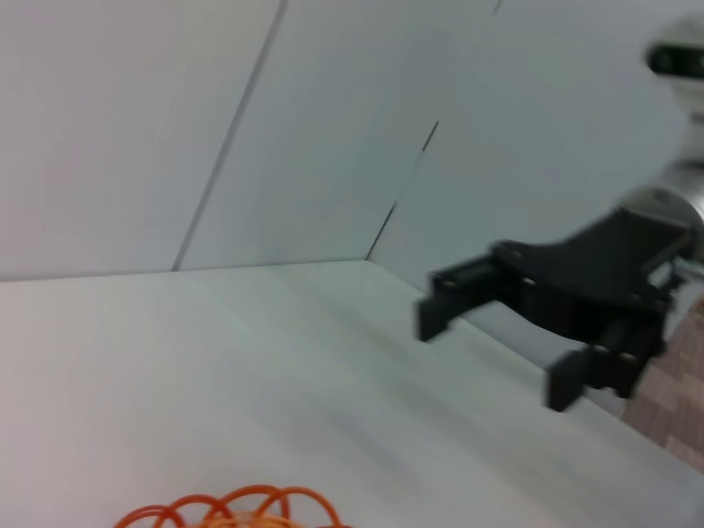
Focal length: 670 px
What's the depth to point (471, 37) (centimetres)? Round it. In camera coordinates, point (471, 37) has a depth of 81 cm.
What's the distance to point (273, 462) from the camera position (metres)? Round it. Point (273, 462) lies at roughly 0.42 m from the camera.
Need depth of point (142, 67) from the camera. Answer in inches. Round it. From where the picture was taken, point (142, 67) is about 18 in away.
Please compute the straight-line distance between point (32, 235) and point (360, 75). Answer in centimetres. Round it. The segment joining point (32, 235) and point (360, 75) has a length of 35 cm.
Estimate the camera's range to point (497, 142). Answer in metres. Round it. In this image, the depth of point (497, 142) is roughly 0.83 m.
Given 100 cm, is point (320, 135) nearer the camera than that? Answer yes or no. Yes.
